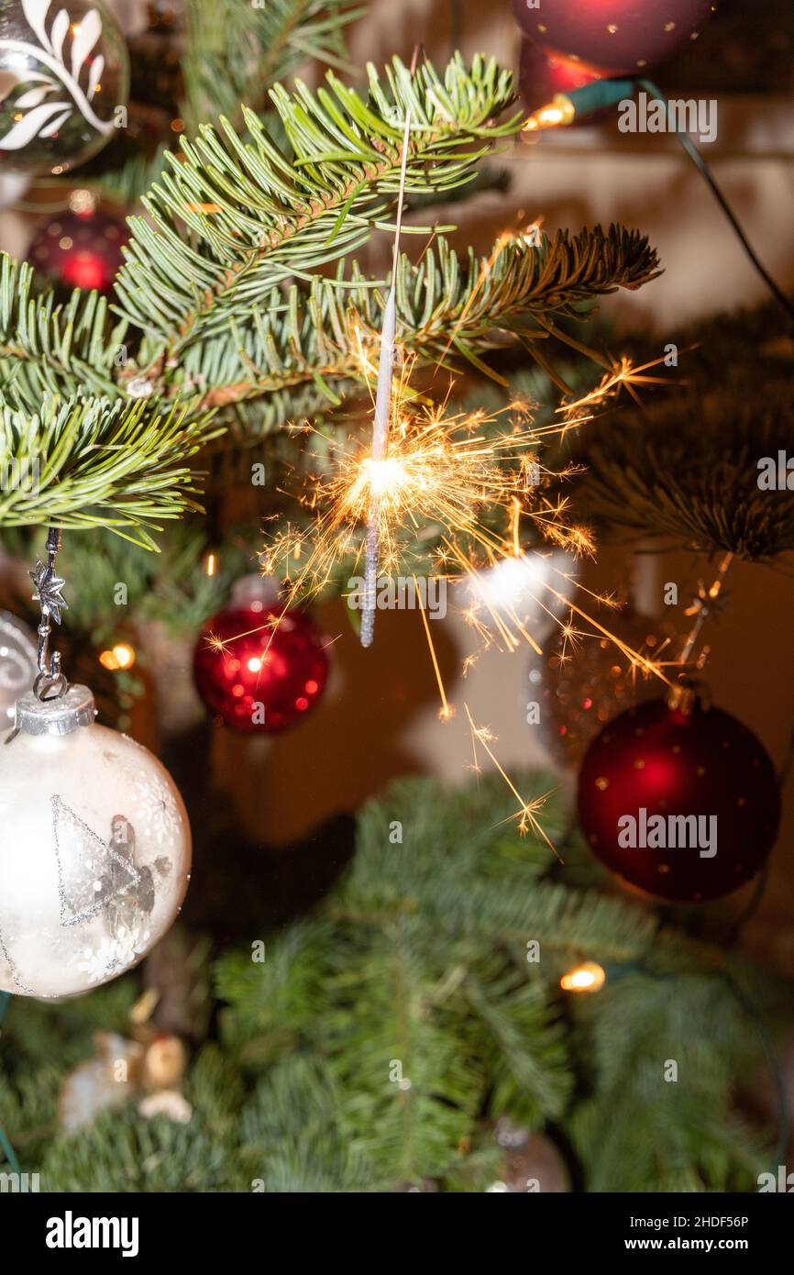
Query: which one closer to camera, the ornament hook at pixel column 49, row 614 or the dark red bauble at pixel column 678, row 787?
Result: The nearer one is the ornament hook.
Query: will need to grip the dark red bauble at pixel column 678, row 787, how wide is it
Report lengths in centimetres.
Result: Approximately 5.8 cm.
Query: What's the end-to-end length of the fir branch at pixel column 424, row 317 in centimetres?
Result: I'd say 12.9 cm.
